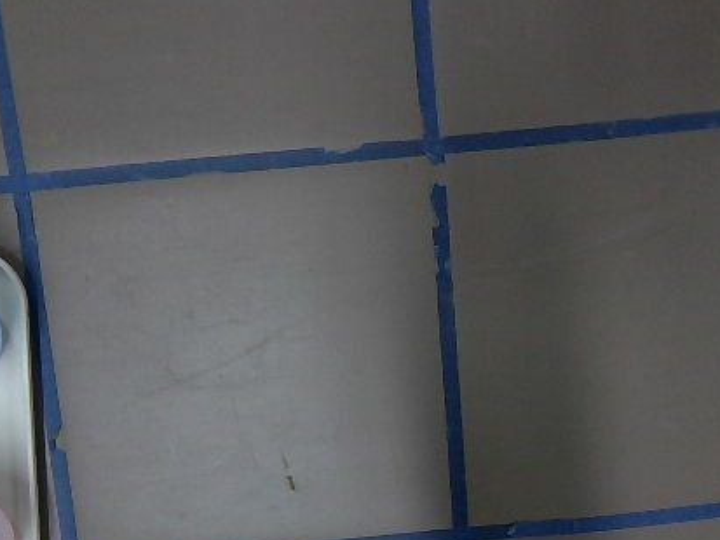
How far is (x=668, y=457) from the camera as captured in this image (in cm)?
49.5

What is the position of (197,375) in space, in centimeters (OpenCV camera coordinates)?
(-9.8, 6.4, 49.0)

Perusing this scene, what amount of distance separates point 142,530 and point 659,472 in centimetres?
32.5

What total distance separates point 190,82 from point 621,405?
0.322 m

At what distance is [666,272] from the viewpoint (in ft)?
1.590

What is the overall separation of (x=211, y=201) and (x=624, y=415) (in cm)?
28.3

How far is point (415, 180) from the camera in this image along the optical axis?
0.480m

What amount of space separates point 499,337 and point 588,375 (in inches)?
2.38

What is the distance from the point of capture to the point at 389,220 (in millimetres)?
482

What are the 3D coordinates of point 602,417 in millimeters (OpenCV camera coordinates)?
(150, 91, 492)

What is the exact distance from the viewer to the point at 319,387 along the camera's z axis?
19.30 inches

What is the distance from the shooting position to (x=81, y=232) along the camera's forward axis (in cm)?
48.2

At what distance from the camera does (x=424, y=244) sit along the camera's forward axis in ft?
1.584

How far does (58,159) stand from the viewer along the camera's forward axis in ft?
1.568

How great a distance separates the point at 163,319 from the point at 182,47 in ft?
0.518

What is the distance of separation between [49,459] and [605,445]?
0.343m

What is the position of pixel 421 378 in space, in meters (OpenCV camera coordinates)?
(0.037, 0.067, 0.490)

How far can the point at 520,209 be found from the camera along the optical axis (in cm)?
48.1
